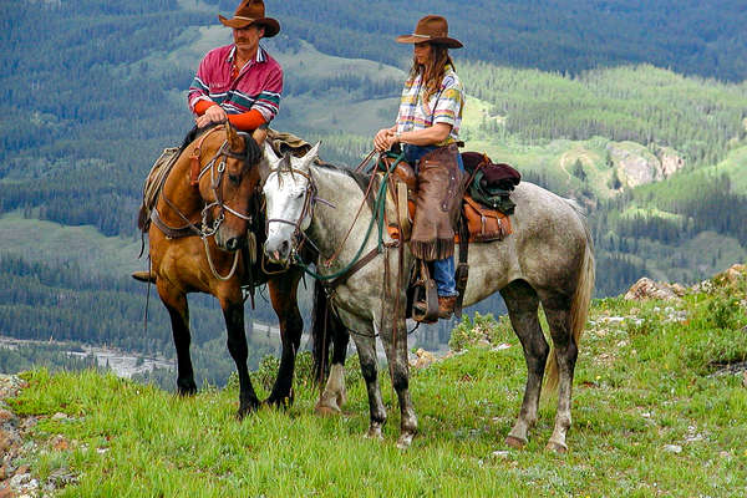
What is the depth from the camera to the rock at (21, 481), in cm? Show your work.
Edge pixels: (9, 481), (33, 481)
Real span parallel to the image plane ≈ 23.4 cm
Span in the image = 33 − 9 = 24 px
Focal length ≈ 1660 px
Distance = focal length × real span / span in the image = 1660 × 23.4 / 24 = 1618.5 cm
